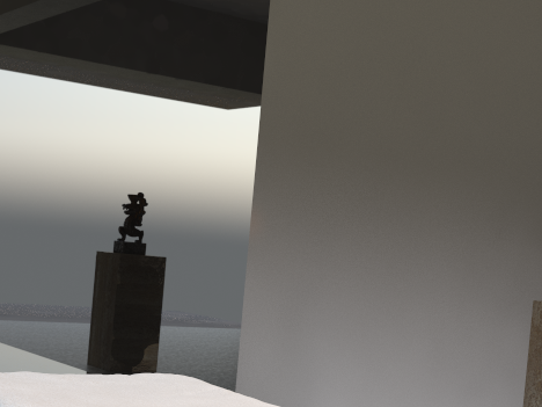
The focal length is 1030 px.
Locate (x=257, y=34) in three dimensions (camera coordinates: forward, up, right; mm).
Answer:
(4705, 759, -63)

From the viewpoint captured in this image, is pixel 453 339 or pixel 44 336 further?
pixel 453 339

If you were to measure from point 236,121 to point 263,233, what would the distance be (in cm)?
53

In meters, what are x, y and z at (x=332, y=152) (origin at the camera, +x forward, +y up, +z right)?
(4.98, 0.24, 0.29)

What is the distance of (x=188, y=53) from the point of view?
448 cm

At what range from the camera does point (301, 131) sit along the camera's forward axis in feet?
16.0

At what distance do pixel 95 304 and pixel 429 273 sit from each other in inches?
76.1

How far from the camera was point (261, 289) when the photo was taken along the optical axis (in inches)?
187

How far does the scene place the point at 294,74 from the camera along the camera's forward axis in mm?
4834

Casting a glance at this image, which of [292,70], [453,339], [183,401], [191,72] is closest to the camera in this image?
[183,401]

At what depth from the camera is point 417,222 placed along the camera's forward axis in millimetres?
5326

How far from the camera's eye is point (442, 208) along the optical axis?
5435 mm

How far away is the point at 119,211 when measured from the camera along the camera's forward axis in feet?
14.1

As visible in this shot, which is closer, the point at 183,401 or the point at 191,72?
the point at 183,401

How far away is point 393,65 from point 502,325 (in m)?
1.60

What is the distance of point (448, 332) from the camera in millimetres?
5483

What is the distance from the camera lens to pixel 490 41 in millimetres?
5620

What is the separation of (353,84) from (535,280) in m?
1.70

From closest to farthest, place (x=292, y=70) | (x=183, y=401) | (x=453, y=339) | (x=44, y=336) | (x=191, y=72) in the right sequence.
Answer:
(x=183, y=401)
(x=44, y=336)
(x=191, y=72)
(x=292, y=70)
(x=453, y=339)

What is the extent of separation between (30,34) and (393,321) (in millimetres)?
2342

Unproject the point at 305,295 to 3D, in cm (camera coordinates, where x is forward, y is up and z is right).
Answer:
(490, -44, 16)

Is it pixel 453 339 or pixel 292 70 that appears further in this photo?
pixel 453 339

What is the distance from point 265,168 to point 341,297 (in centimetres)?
77
